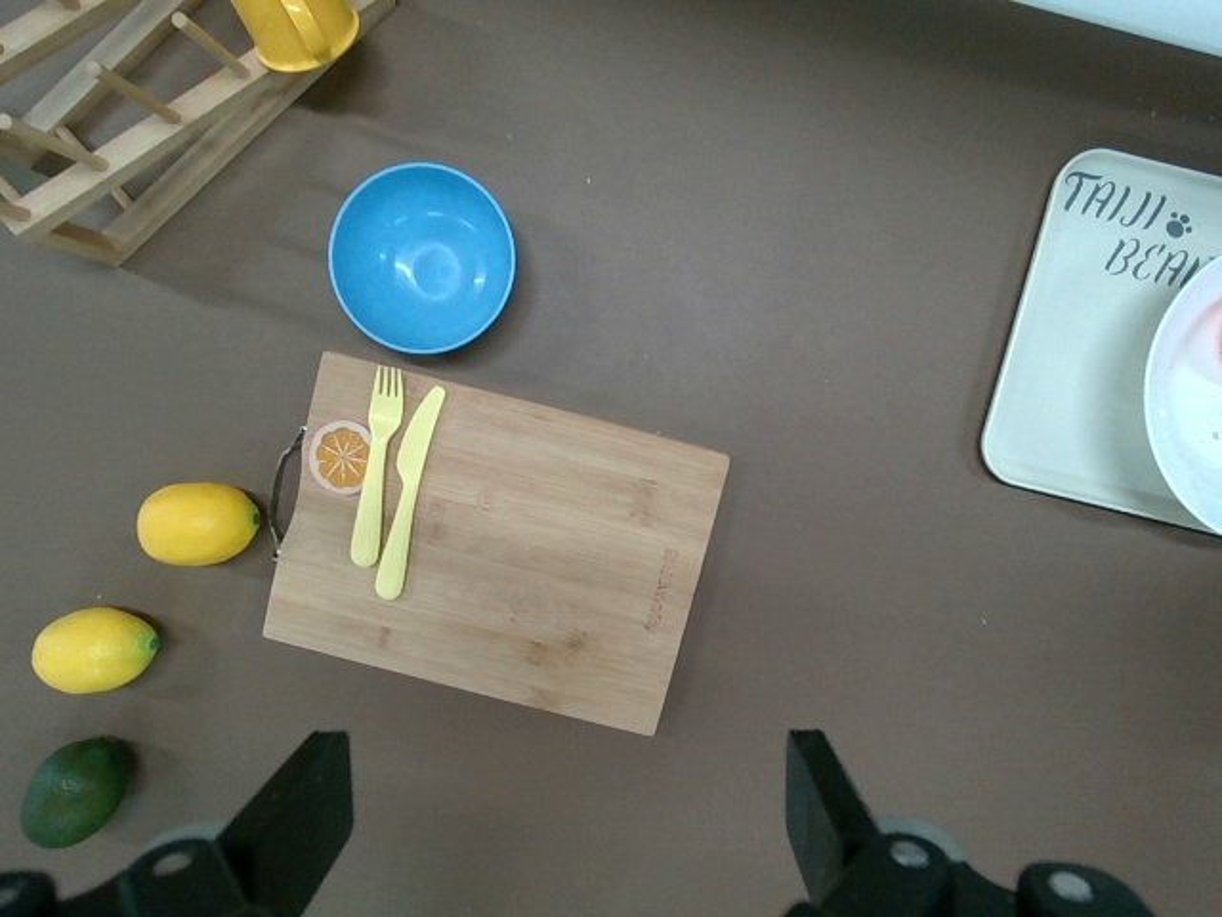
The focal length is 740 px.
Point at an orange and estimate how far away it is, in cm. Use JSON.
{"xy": [340, 440], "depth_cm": 58.1}
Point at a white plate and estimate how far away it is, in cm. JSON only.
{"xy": [1186, 352], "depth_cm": 58.4}
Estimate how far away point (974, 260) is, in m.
0.580
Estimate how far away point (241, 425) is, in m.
0.594
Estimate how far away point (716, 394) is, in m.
0.590
